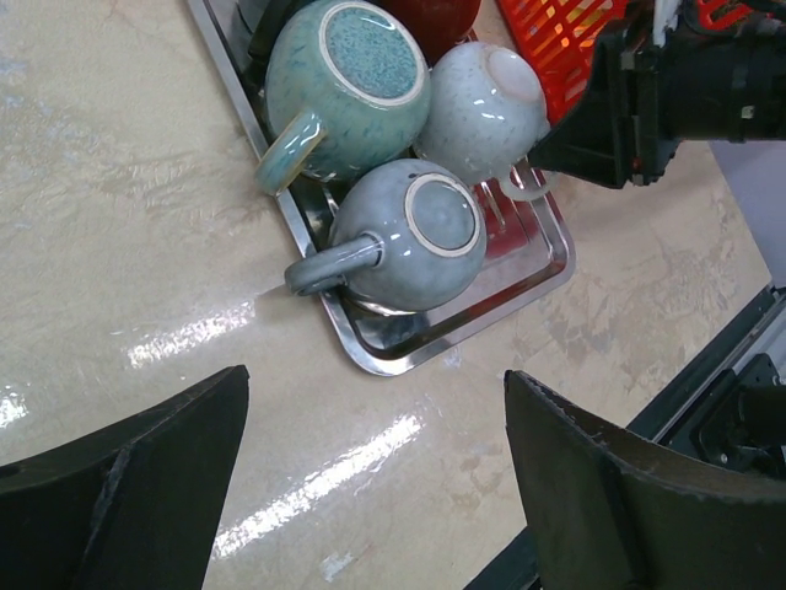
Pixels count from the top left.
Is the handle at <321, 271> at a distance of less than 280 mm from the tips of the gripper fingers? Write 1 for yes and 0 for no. 1
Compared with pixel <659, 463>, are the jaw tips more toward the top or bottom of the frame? The jaw tips are closer to the top edge than pixel <659, 463>.
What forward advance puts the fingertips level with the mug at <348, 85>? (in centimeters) 19.3 cm from the fingertips.
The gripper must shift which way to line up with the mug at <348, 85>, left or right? My answer: left.
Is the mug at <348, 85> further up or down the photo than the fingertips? In the photo, the mug at <348, 85> appears further up.
